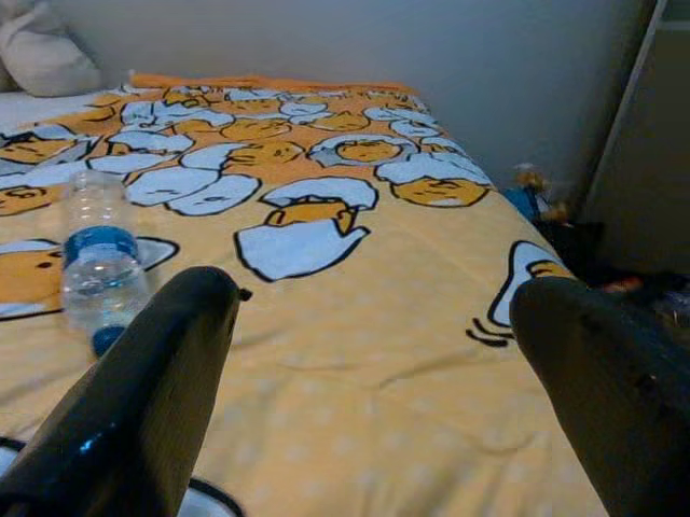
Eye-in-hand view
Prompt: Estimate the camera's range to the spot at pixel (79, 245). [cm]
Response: 35.0 centimetres

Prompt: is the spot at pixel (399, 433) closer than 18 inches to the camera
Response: yes

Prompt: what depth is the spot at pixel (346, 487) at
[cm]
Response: 24.3 centimetres

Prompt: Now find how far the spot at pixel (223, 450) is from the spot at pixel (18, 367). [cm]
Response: 16.4 centimetres

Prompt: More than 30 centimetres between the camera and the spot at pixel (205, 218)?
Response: yes

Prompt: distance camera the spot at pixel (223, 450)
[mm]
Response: 257 millimetres

